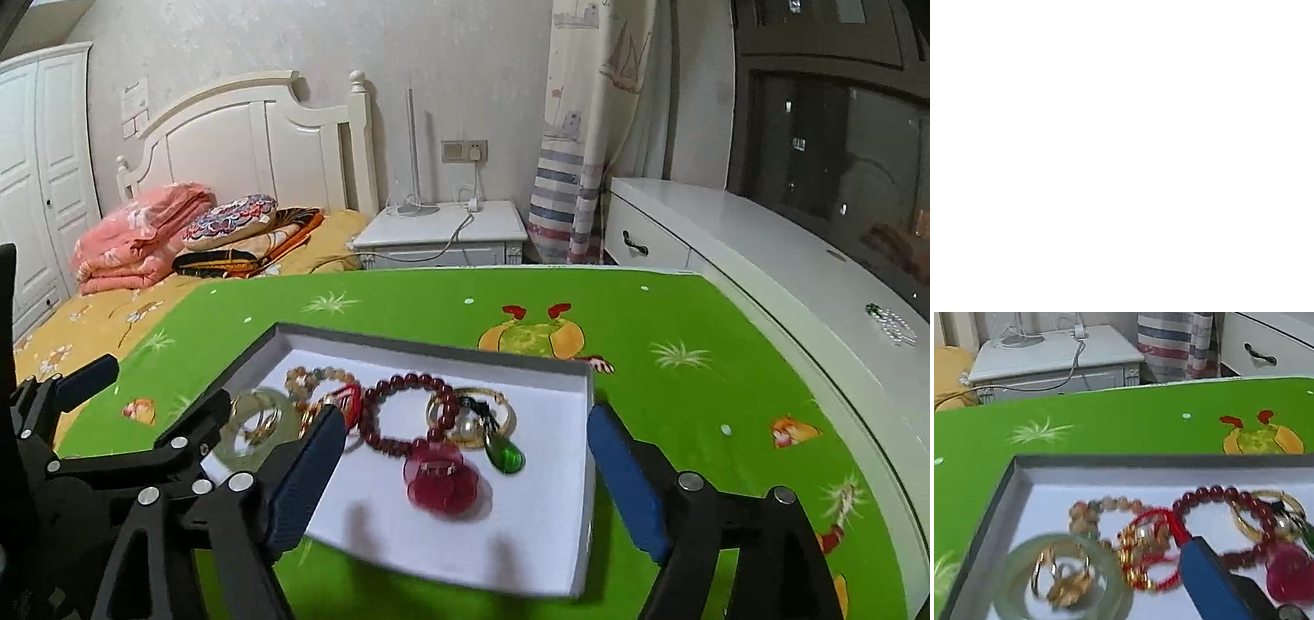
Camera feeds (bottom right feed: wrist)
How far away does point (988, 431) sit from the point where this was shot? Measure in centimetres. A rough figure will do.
Approximately 37 centimetres.
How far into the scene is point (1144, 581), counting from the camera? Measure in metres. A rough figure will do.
Approximately 0.21 metres.
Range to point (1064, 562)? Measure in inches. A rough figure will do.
Approximately 9 inches.
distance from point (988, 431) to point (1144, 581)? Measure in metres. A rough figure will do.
Approximately 0.25 metres.
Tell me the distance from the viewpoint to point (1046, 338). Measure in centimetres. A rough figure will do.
Approximately 120 centimetres.
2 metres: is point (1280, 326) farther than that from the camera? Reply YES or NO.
NO.
